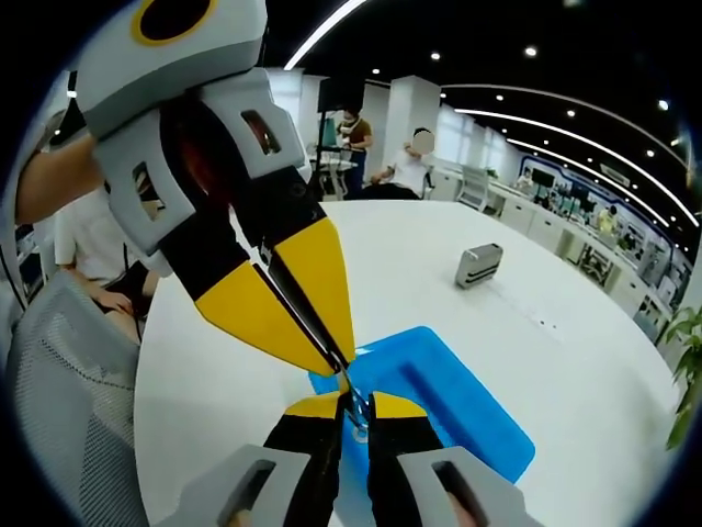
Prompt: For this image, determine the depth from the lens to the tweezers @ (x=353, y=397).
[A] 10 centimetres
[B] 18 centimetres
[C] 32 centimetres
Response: A

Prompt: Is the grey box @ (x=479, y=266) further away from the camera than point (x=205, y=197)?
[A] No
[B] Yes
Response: B

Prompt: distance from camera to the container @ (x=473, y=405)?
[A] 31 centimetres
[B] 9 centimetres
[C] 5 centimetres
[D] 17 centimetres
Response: D

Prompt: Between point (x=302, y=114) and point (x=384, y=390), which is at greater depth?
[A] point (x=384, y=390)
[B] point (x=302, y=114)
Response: B

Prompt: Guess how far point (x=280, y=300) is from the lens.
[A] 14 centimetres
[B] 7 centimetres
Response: B

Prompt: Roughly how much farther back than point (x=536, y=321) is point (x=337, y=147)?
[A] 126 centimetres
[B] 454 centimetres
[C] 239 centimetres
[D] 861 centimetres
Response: A

